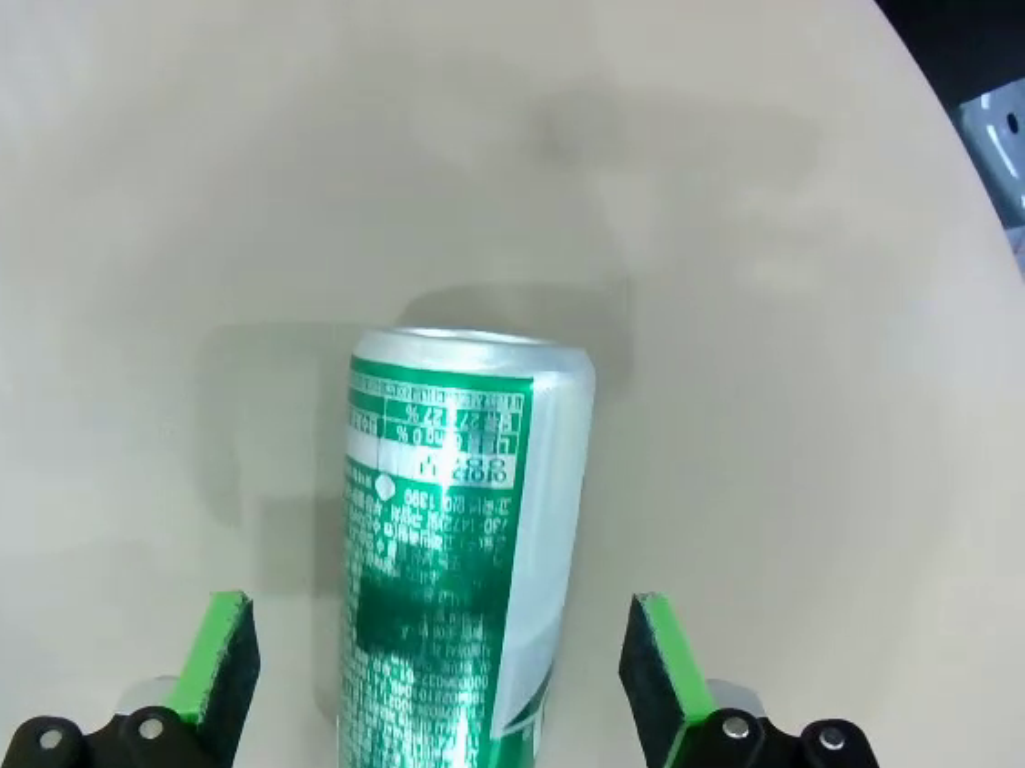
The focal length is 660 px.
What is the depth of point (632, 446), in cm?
17.3
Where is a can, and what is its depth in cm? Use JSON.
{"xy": [468, 421], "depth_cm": 11.6}
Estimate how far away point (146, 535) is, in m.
0.16
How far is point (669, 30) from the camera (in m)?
0.15
